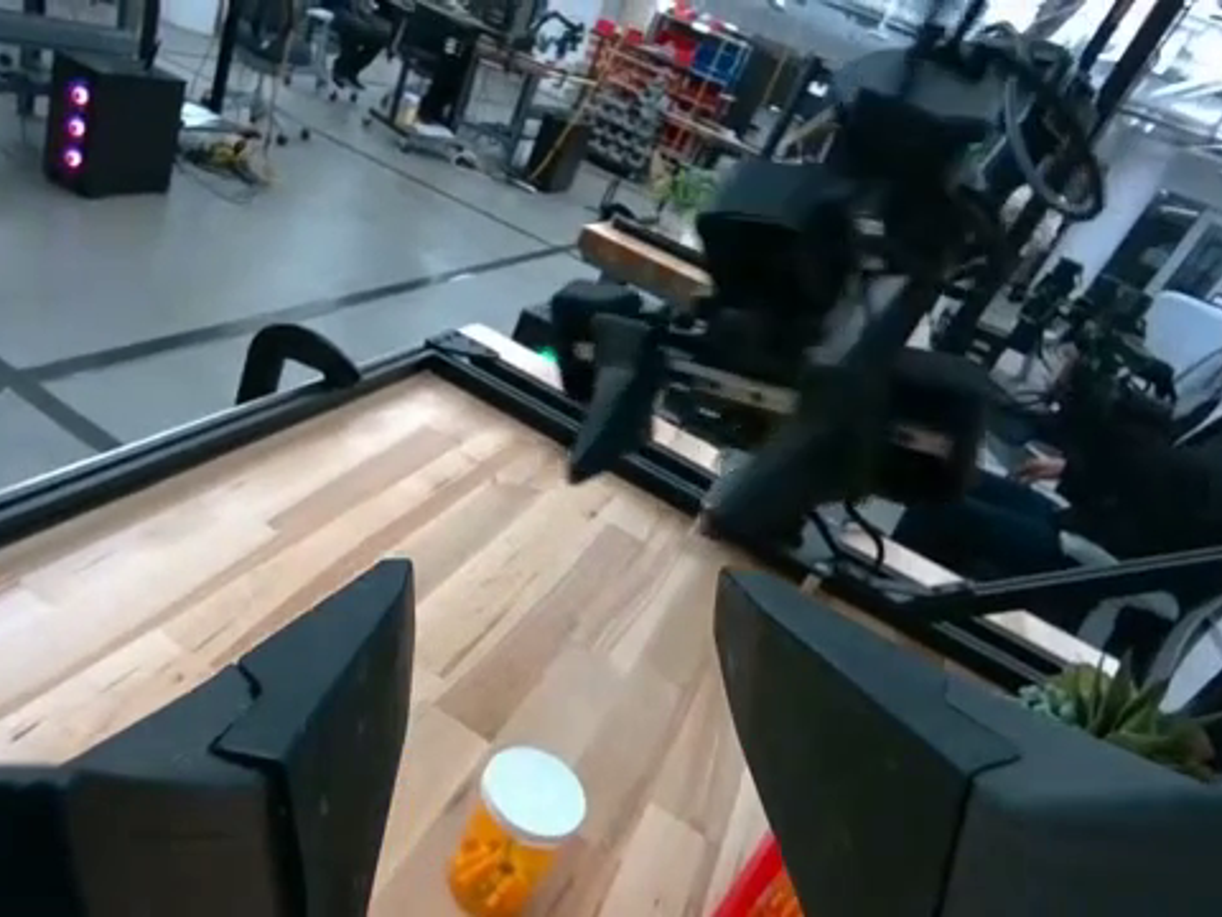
I'd like to know the width of the white cap.
A. 0.084 metres
B. 0.024 metres
C. 0.158 metres
D. 0.045 metres
D.
What depth does the camera see the white cap at?
A. 0.208 metres
B. 0.125 metres
C. 0.574 metres
D. 0.345 metres
D.
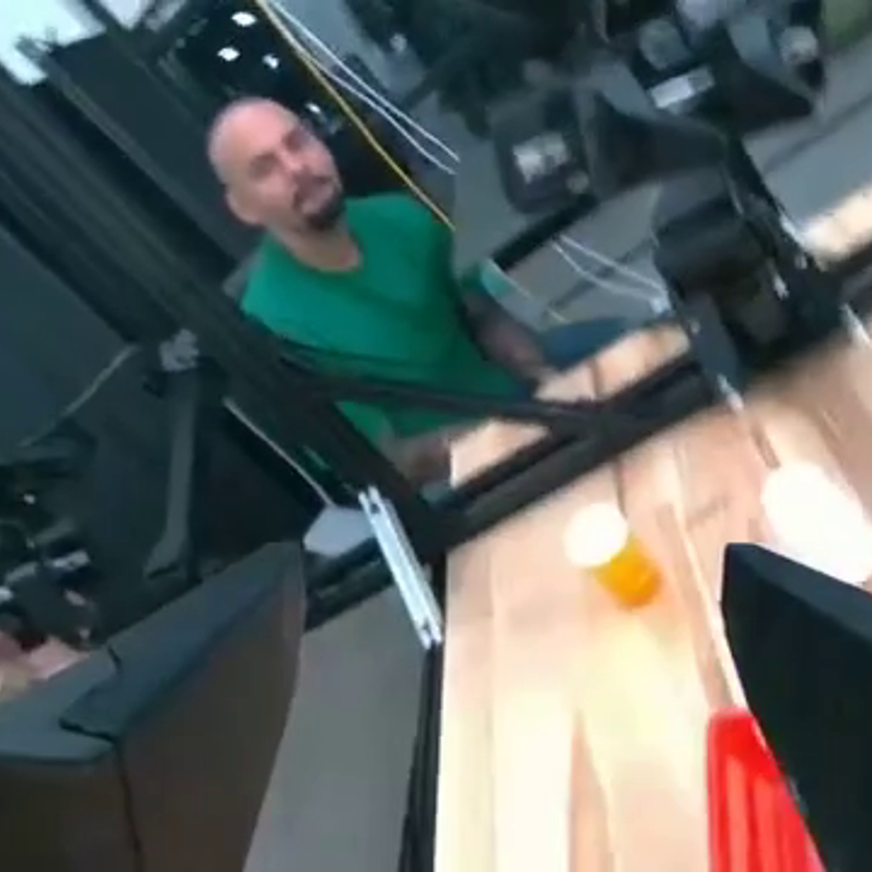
What depth does the camera see the white cap seen at (599, 529) at?
A. 0.554 metres
B. 0.331 metres
C. 0.198 metres
A.
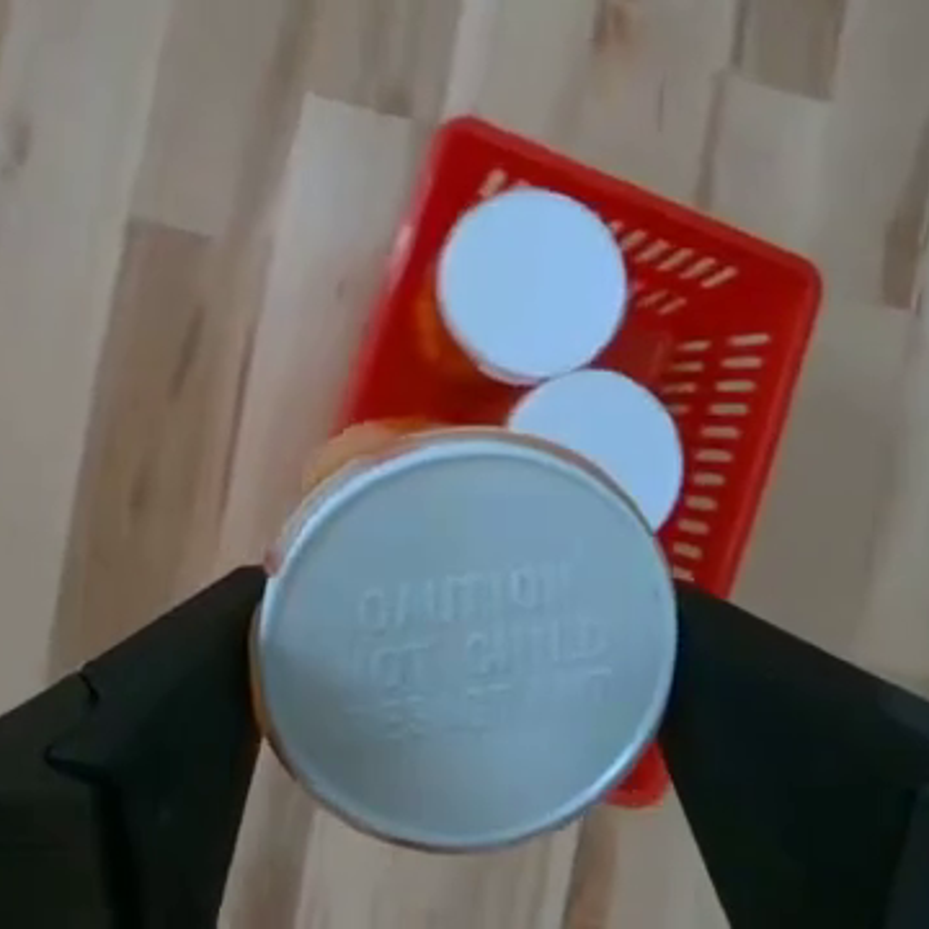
What depth does the camera see the basket at?
A. 0.231 metres
B. 0.162 metres
A.
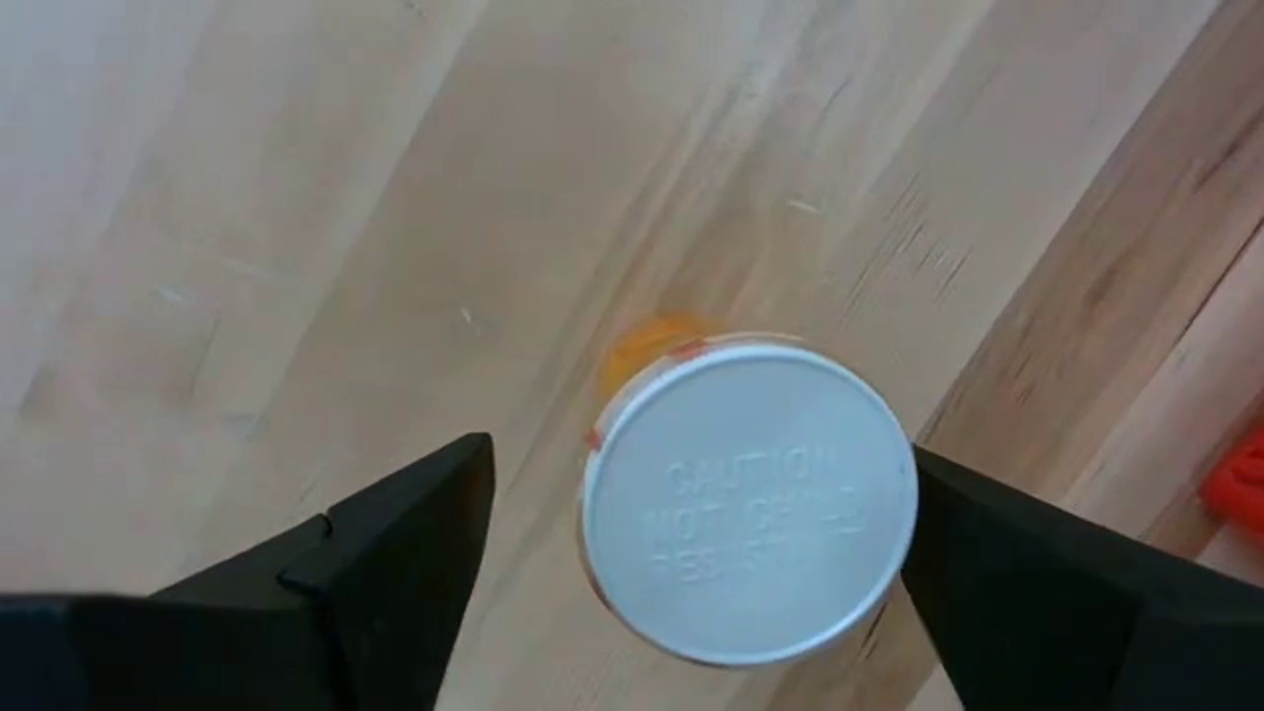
What depth does the camera see the white cap at?
A. 0.025 metres
B. 0.046 metres
C. 0.083 metres
D. 0.152 metres
C.
